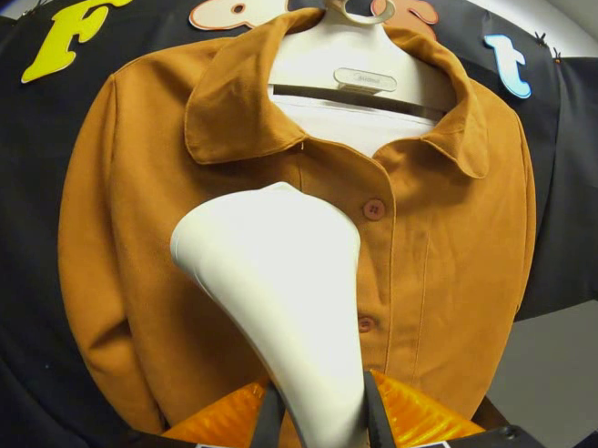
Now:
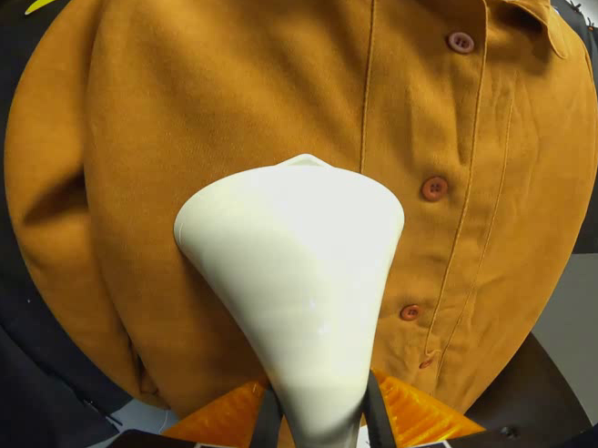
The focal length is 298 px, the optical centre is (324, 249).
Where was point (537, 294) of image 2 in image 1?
[480, 375]
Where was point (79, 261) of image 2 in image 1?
[127, 372]
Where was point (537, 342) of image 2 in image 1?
[491, 404]
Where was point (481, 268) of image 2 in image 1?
[414, 367]
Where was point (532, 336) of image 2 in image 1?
[490, 404]
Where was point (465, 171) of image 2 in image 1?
[383, 309]
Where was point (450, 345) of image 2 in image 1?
hidden
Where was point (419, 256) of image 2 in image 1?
hidden
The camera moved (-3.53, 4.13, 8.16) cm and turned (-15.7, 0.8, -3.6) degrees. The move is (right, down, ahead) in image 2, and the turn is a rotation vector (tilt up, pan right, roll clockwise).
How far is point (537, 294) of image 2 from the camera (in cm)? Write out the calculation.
In image 1: (480, 375)
Lens distortion: too large to triangulate
Depth ≈ 21.4 cm
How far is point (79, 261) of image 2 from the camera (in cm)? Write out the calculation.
In image 1: (127, 372)
Lens distortion: too large to triangulate
Depth ≈ 11.7 cm
